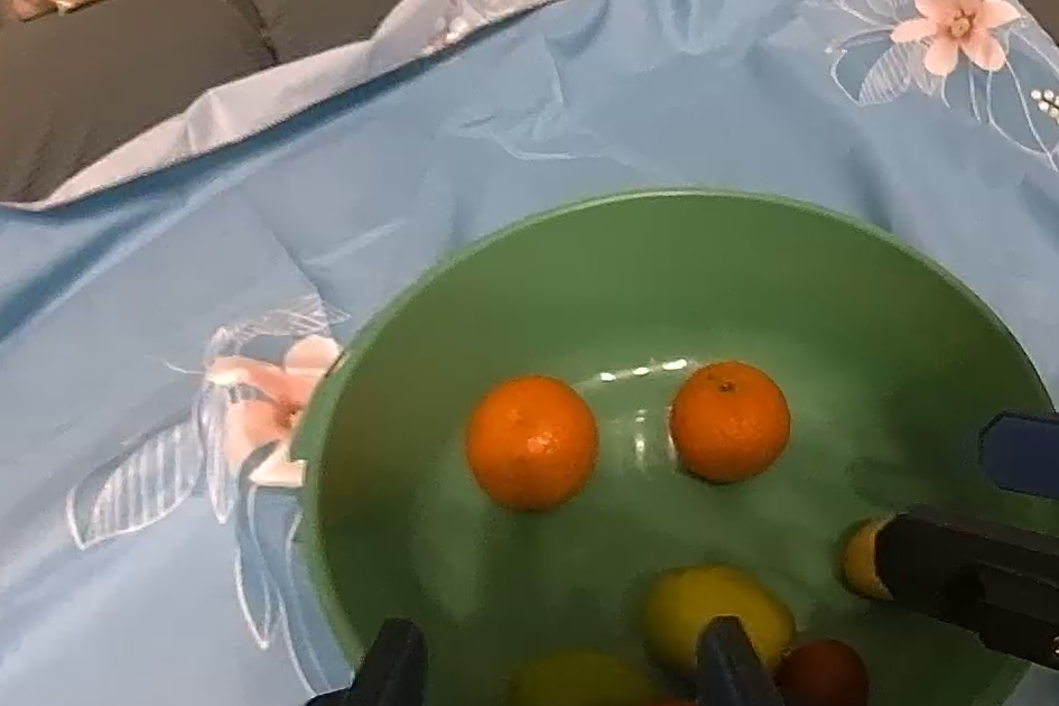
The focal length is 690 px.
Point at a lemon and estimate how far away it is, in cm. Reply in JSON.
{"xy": [687, 600], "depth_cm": 18.9}
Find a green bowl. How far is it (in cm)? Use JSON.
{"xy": [613, 296], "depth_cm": 25.1}
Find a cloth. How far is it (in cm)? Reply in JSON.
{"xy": [21, 327], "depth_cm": 38.4}
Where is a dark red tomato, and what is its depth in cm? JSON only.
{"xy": [818, 676], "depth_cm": 17.7}
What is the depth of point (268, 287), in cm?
34.1
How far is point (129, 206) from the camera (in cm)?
41.1
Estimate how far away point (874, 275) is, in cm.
21.4
